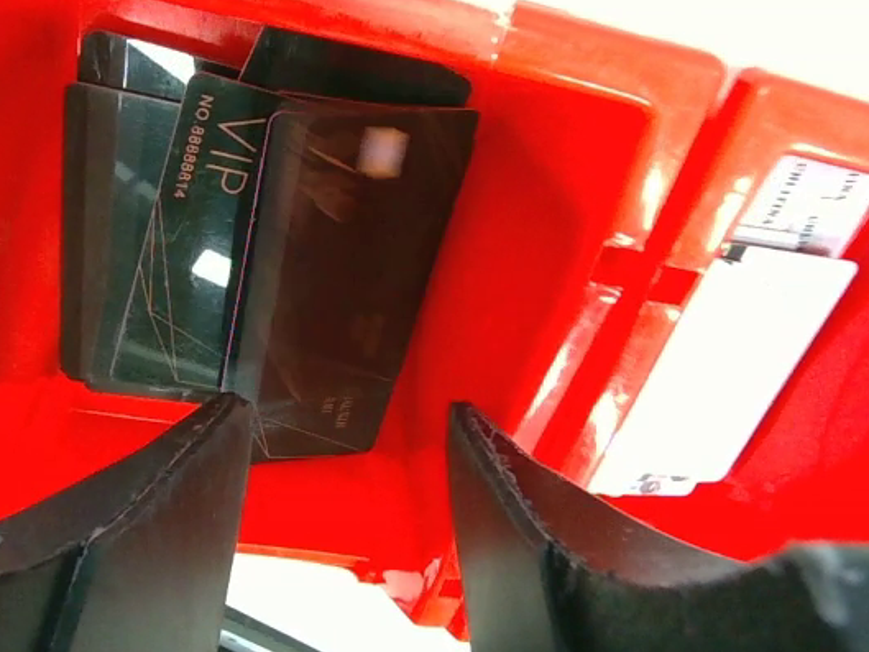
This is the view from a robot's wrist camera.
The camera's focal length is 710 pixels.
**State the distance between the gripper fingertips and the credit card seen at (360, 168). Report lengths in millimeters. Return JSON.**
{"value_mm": 60}

